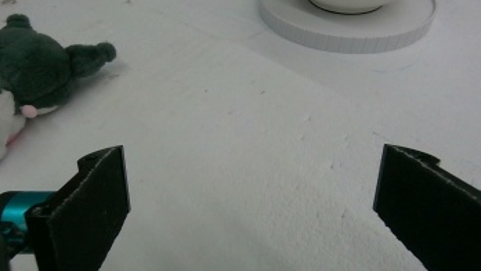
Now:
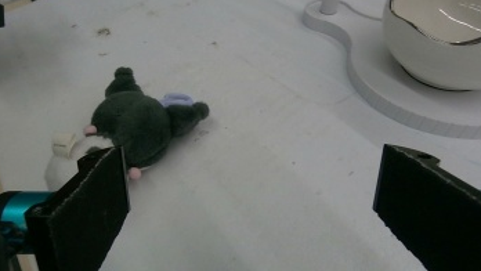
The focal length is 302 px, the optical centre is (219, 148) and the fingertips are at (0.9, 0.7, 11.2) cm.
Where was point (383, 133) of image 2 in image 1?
[293, 57]
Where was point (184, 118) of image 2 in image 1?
[85, 55]
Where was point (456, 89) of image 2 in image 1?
[357, 11]
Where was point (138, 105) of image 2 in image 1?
[26, 38]
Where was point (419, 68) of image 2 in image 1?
out of view
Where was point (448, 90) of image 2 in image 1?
[350, 14]
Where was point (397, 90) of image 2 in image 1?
[304, 18]
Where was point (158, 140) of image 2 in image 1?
[53, 74]
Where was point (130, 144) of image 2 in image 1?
[17, 77]
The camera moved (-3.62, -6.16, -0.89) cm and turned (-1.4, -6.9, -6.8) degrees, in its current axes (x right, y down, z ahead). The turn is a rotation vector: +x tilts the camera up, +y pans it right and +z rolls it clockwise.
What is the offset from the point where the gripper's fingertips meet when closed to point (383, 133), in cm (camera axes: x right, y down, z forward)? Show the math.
Same point in image 1: (293, 57)
Lens distortion: small
Without the rotation = (293, 57) rotated by (1.4, 6.9, 6.8) degrees = (345, 57)
Shift in y = 57 - 133 = -76 px
Pixels from centre = 57 - 148 = -91 px
Depth = (focal length × move down - pixels from centre × move ahead) / shift = (302 × (-6.16) - (-91) × (-0.89)) / (-76) = (-1860.32 - 80.99) / (-76) = -1941.31 / (-76) = 25.5 cm
Right of the camera ≈ 14.0 cm
Down from the camera ≈ -1.3 cm
From the fingertips = (right, down, depth) - fingertips = (14.0, -1.3, 25.5) - (0.9, 0.7, 11.2) = (13.1, -2.0, 14.3) cm
Between the fingers? no
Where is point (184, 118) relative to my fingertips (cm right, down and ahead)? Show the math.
Same point in image 1: (85, 55)
Lens distortion: small
Without the rotation = (85, 55) rotated by (1.4, 6.9, 6.8) degrees = (137, 38)
Shift in y = 38 - 118 = -80 px
Pixels from centre = 38 - 148 = -110 px
Depth = (focal length × move down - pixels from centre × move ahead) / shift = (302 × (-6.16) - (-110) × (-0.89)) / (-80) = (-1860.32 - 97.9) / (-80) = -1958.22 / (-80) = 24.5 cm
Right of the camera = (x - centre x) × depth / focal length = (184 - 219) × 24.5 / 302 = -2.8 cm
Down from the camera = (y - centre y) × depth / focal length = (118 - 148) × 24.5 / 302 = -2.4 cm
From the fingertips = (right, down, depth) - fingertips = (-2.8, -2.4, 24.5) - (0.9, 0.7, 11.2) = (-3.7, -3.1, 13.3) cm
Between the fingers? no
